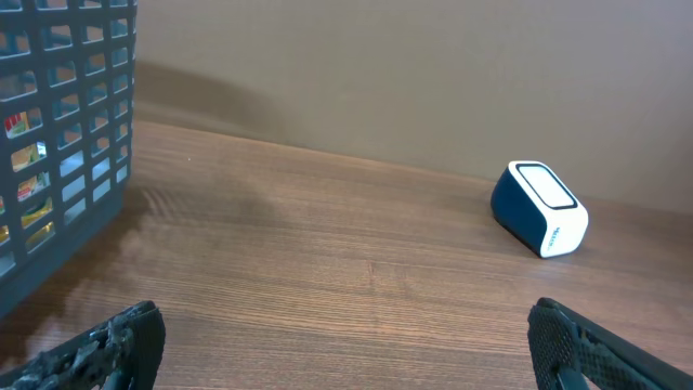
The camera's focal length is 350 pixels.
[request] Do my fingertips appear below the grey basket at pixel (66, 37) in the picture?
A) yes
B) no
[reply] A) yes
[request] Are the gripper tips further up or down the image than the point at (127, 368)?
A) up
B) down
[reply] A) up
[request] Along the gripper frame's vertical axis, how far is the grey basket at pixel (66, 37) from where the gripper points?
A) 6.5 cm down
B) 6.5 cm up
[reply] B) 6.5 cm up
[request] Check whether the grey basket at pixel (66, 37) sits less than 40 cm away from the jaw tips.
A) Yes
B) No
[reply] A) Yes
